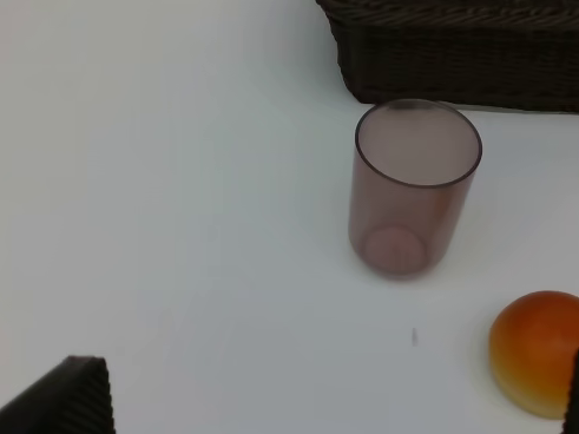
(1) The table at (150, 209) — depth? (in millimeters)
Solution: Looks like 490 millimeters.
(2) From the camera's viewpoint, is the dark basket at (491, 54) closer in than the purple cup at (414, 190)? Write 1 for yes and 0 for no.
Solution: 0
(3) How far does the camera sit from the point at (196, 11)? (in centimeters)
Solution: I'd estimate 62.9 centimeters.
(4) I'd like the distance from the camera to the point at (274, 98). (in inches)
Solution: Looks like 22.1 inches.
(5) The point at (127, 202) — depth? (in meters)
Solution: 0.493 meters.
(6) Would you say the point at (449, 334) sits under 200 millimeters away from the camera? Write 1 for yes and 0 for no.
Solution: 0
